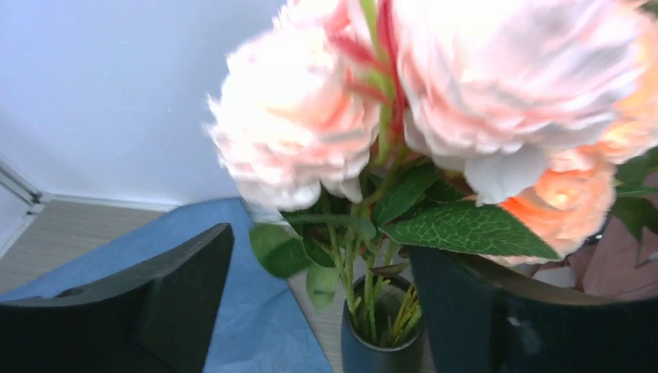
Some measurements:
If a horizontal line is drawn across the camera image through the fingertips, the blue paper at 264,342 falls below it.
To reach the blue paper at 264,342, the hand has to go left.
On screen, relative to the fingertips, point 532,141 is higher.
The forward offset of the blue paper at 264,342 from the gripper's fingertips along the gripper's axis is 6.0 cm.
